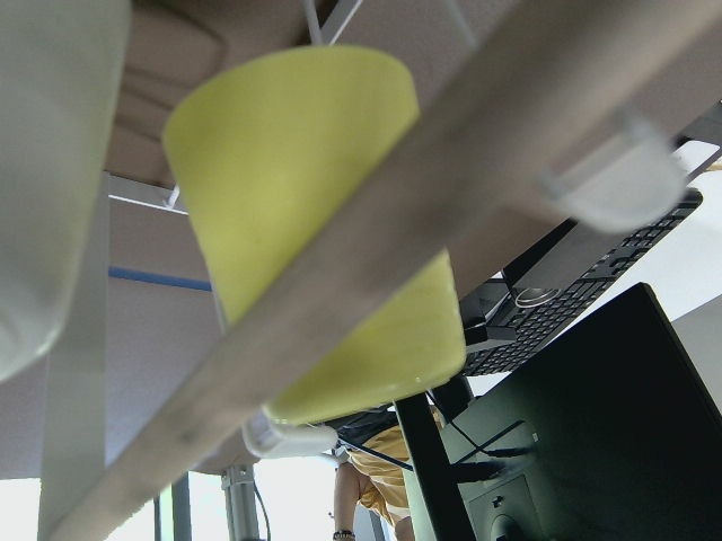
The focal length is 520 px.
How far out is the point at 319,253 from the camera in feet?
0.213

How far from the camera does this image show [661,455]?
16.06 inches

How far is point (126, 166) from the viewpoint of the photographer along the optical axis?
0.257m

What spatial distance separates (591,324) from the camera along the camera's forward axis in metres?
0.480

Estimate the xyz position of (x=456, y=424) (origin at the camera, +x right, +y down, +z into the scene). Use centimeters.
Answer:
(11.7, 19.5, 65.2)

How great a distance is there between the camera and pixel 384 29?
23.0cm

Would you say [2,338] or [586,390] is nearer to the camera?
[2,338]

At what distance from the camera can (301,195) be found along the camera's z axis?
0.120 m

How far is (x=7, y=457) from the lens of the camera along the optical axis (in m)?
0.512

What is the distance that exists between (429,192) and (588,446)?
1.603 feet

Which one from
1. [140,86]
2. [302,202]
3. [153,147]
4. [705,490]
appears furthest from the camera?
[705,490]

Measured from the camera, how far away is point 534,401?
53.6 centimetres

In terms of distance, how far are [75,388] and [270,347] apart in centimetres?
15.2

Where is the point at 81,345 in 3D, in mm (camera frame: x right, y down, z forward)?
(-108, 30, 201)

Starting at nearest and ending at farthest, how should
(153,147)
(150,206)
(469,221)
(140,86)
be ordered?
(469,221)
(140,86)
(153,147)
(150,206)

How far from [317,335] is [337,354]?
0.050 meters

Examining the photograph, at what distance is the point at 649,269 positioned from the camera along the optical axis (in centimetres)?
75.5

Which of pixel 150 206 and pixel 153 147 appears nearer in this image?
pixel 153 147

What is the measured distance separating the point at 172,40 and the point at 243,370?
0.181m

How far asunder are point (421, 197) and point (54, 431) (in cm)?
17.8

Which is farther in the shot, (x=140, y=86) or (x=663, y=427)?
(x=663, y=427)

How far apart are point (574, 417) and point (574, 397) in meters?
0.019

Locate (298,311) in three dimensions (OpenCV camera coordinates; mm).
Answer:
(-8, 6, 69)
